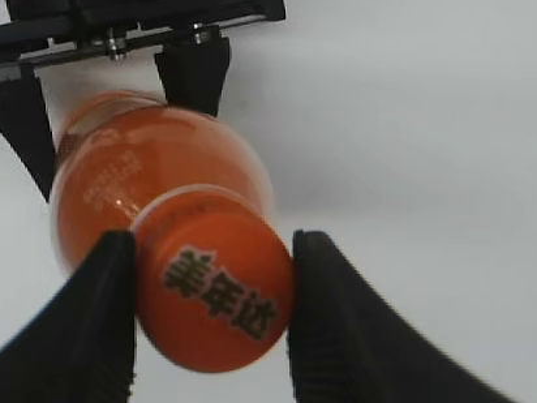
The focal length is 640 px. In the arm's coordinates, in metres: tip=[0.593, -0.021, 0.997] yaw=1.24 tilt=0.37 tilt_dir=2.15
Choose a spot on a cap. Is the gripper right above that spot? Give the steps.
Cap: pixel (213, 291)
Going straight down, the gripper lands at: (216, 283)
Offset right in the image ~ -0.004 m
Offset up in the image ~ 0.004 m
Image right, in the arm's axes = (cos(yaw), sin(yaw)) = (cos(1.24), sin(1.24)) = (0.325, 0.946)
Image up, in the arm's axes = (-sin(yaw), cos(yaw)) = (-0.946, 0.325)
Move = offset right * image right + offset up * image up = -0.004 * (0.325, 0.946) + 0.004 * (-0.946, 0.325) = (-0.005, -0.002) m
Goal = tip + move = (0.593, -0.021) + (-0.005, -0.002) = (0.588, -0.023) m
Length of the move = sqrt((-0.005)**2 + (-0.002)**2) = 0.005 m
Lined up (within 0.02 m)? 0.005 < 0.02, so yes
